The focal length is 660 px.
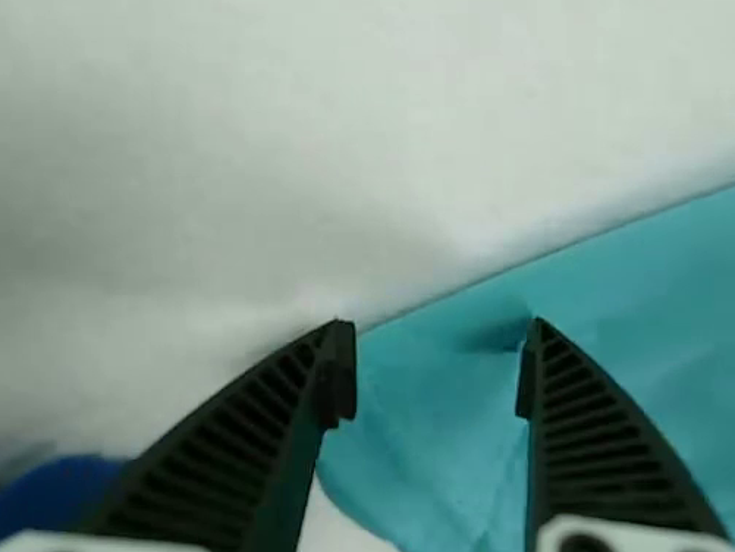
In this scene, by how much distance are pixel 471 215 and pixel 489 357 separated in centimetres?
3.3

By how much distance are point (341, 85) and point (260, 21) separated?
16mm

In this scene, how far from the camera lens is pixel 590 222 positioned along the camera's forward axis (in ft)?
0.409

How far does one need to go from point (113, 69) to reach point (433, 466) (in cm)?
10.7

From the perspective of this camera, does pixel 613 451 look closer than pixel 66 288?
Yes

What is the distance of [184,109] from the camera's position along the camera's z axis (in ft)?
0.362

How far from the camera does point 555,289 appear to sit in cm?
13.0

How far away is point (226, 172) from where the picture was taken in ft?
0.383

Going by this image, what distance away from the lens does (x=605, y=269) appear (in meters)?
0.128

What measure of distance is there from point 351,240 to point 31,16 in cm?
6.3

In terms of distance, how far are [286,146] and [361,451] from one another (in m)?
0.073

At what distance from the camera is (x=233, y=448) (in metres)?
0.097

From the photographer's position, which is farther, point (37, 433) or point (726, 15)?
point (37, 433)

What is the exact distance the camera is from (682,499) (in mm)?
83

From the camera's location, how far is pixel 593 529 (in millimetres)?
76

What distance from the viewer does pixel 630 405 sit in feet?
0.327

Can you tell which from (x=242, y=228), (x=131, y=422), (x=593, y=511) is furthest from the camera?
(x=131, y=422)

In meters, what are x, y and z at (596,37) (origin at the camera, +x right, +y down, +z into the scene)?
(0.037, -0.039, 0.106)

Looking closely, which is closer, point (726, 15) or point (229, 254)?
point (726, 15)

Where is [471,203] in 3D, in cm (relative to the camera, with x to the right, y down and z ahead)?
(1.9, -1.3, 12.2)

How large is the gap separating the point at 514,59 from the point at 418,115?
0.059ft

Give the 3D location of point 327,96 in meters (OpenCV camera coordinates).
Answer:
(-0.007, -0.030, 0.110)

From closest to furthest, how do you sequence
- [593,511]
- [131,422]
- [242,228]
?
[593,511], [242,228], [131,422]
